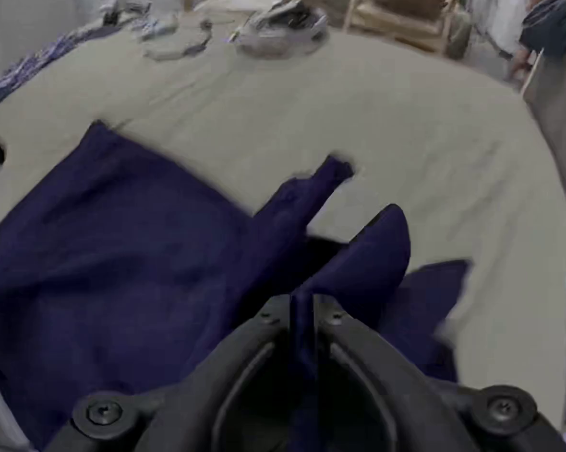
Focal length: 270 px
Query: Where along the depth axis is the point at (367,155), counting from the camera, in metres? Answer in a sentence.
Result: That's 0.366 m.
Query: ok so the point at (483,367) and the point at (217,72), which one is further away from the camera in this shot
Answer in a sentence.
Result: The point at (217,72) sits farther back.
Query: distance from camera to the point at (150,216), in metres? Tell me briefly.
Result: 0.276 m from the camera.
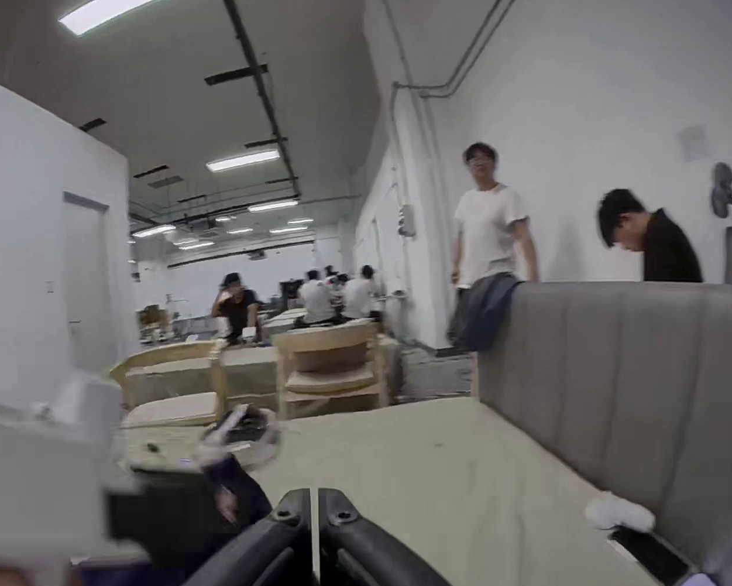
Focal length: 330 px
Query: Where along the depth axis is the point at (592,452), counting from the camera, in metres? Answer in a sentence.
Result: That's 0.501 m.
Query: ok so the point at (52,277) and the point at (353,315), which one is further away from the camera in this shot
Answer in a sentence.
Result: The point at (353,315) sits farther back.
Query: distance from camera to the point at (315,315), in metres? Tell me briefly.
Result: 4.966 m from the camera.
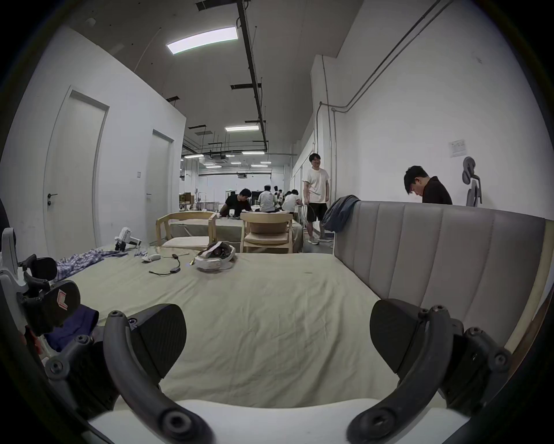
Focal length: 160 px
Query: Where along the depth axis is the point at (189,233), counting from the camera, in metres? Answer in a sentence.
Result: That's 2.123 m.
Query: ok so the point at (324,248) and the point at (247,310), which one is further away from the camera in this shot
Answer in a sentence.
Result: The point at (324,248) sits farther back.
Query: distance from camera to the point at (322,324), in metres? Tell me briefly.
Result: 0.427 m from the camera.
